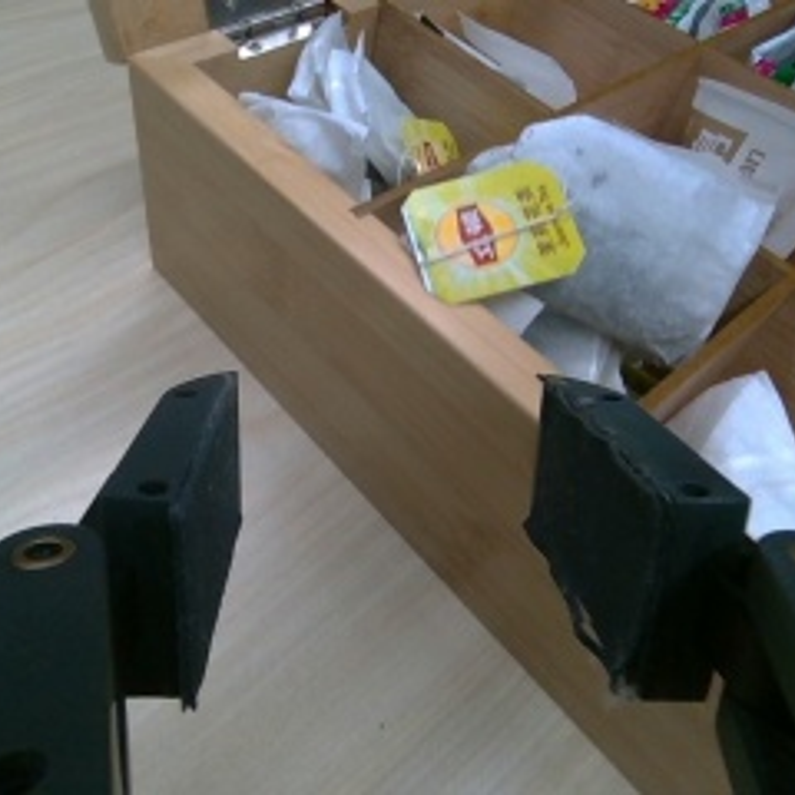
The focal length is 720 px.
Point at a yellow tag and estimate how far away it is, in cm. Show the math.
Pixel: (488, 223)
Endpoints: (414, 255), (567, 211)
Apparent span = √((567 − 414)² + (255 − 211)²) = 159 px
Actual span ≈ 3.2 cm
Depth = focal length × actual span / apparent span = 720 × 3.2 / 159 = 14.5 cm
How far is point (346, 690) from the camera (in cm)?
17.0
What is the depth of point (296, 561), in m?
0.19
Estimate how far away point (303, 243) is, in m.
0.16
